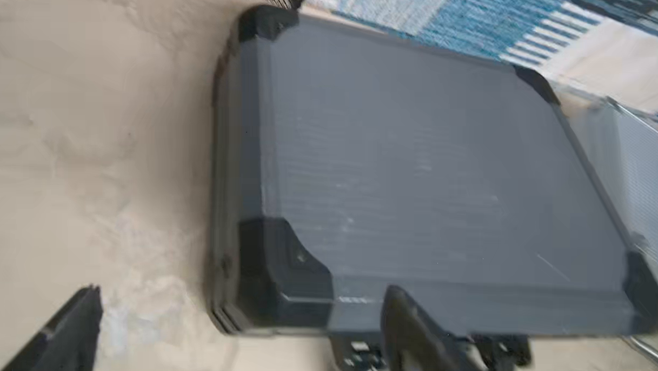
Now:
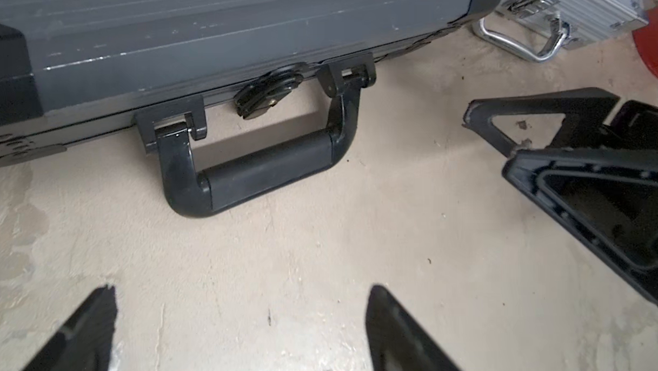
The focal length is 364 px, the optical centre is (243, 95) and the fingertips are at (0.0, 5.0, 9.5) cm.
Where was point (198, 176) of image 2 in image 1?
out of view
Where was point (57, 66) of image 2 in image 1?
[346, 299]
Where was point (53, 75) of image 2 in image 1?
[343, 304]
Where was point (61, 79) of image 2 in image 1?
[345, 308]
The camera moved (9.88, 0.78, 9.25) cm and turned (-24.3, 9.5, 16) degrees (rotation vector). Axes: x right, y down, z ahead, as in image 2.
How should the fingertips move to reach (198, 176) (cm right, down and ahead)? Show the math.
Same point in image 1: out of view, so can't triangulate
Depth by eye ≈ 21.1 cm
Right of the camera ≈ -2.6 cm
Down from the camera ≈ 4.4 cm
Offset = (right, down, depth) - fingertips = (-2.6, 4.4, 21.1) - (0.0, 5.0, 9.5) = (-2.6, -0.6, 11.6) cm
Would closing now pinch that exact spot? no
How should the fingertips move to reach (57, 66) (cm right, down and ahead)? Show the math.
Same point in image 1: (346, 299)
Lens distortion: small
Without the rotation = (346, 299) rotated by (24.3, -9.5, -16) degrees = (300, 102)
Disparity in x = 300 - 57 = 243 px
Pixels from centre = 300 - 243 = 57 px
Depth = (focal length × move right - pixels from centre × move ahead) / disparity = (364 × 9.88 - 57 × 9.25) / 243 = (3596.32 - 527.25) / 243 = 3069.07 / 243 = 12.6 cm
Right of the camera = (x - centre x) × depth / focal length = (57 - 243) × 12.6 / 364 = -6.4 cm
Down from the camera = (y - centre y) × depth / focal length = (66 - 95) × 12.6 / 364 = -1.0 cm
Offset = (right, down, depth) - fingertips = (-6.4, -1.0, 12.6) - (0.0, 5.0, 9.5) = (-6.4, -6.0, 3.1) cm
Would closing now pinch that exact spot? no
